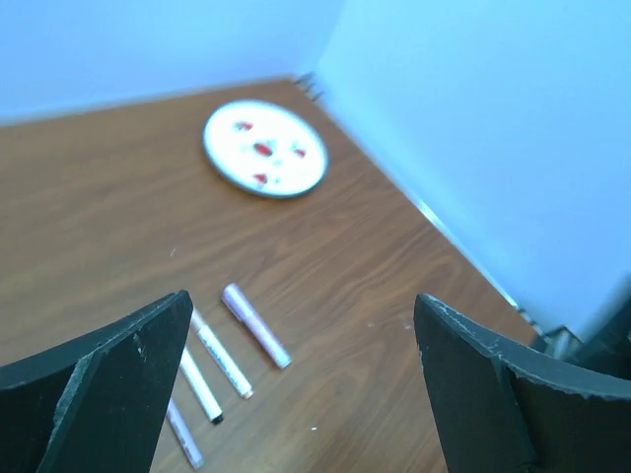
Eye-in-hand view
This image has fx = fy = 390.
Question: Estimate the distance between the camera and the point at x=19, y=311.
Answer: roughly 0.378 m

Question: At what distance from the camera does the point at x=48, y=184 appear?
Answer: roughly 0.464 m

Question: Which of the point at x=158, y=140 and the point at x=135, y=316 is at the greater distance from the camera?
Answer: the point at x=158, y=140

